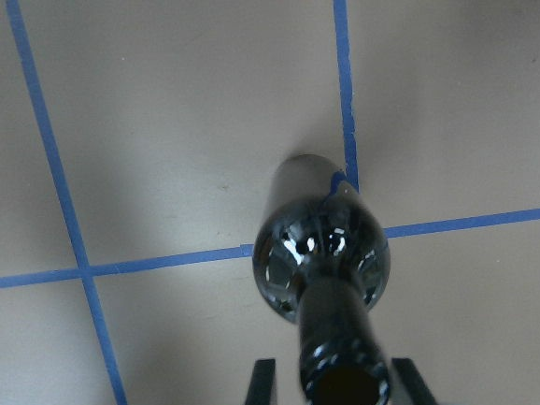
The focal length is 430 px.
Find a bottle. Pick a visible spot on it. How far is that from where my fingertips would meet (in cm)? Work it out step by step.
Where the fingertips would meet: pixel (333, 384), depth ~ 16.0 cm
Bottle: pixel (320, 250), depth ~ 19.9 cm
Forward = object depth - fingertip depth = 19.9 - 16.0 = 3.9 cm
Right of the fingertips ~ -0.3 cm
Down from the fingertips ~ -4.7 cm
Distance = sqrt(forward**2 + right**2 + down**2) = sqrt(3.9**2 + (-0.3)**2 + (-4.7)**2) = 6.1 cm
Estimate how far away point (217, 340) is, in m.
0.406
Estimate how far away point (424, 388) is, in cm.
13.2
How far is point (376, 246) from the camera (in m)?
0.213
